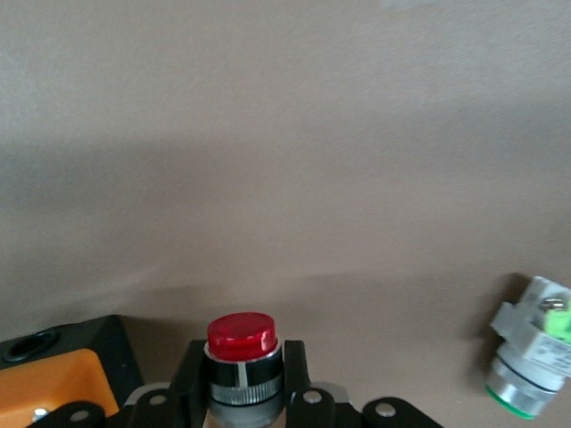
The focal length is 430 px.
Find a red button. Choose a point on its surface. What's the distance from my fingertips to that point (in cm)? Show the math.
Where the fingertips would meet: at (247, 365), depth ≈ 16.4 cm
Red button: at (240, 337), depth ≈ 14.1 cm
Forward = object depth − fingertip depth = 14.1 − 16.4 = -2.3 cm
Right of the fingertips ≈ -0.1 cm
Down from the fingertips ≈ -1.8 cm
Distance = √(forward² + right² + down²) = √((-2.3)² + (-0.1)² + (-1.8)²) = 2.9 cm
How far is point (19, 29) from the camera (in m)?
0.172
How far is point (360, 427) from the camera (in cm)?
11.0
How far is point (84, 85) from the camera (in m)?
0.178
